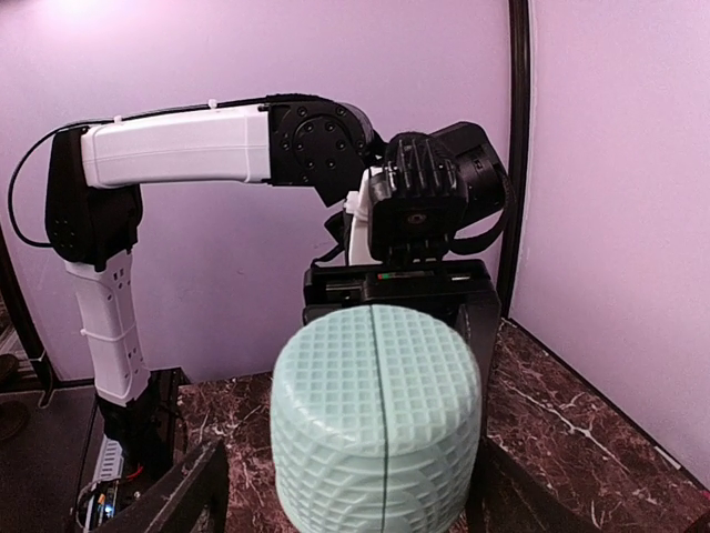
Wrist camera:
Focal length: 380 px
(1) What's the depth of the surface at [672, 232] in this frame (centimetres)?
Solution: 40.7 cm.
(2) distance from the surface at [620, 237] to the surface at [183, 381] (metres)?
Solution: 0.823 m.
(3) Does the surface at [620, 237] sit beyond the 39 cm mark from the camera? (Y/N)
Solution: Y.
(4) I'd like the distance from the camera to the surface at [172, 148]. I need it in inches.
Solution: 10.0 in.
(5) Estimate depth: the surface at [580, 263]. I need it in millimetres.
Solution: 609 mm.
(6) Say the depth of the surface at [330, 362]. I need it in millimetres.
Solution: 72 mm.
